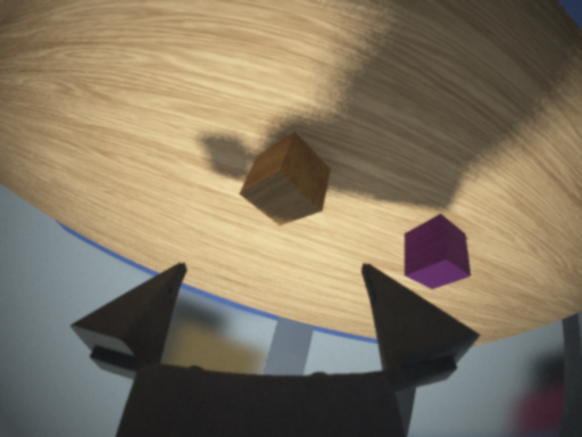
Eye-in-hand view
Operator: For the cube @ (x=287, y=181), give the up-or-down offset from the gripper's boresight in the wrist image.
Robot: 3.8 cm up.
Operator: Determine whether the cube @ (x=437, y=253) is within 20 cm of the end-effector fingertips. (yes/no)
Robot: yes
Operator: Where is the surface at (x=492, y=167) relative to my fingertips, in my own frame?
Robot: 12.3 cm right, 5.1 cm up and 1.7 cm forward from the fingertips.
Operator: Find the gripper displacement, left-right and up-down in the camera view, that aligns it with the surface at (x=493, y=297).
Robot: Roughly 26.3 cm right and 12.2 cm down.
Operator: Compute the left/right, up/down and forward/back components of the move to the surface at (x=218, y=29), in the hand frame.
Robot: Should be 2.3 cm left, 11.0 cm up and 2.8 cm forward.
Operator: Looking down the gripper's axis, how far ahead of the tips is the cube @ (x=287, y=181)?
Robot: I'd say 1.7 cm.
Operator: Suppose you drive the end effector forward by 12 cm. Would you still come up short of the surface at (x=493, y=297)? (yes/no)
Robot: no
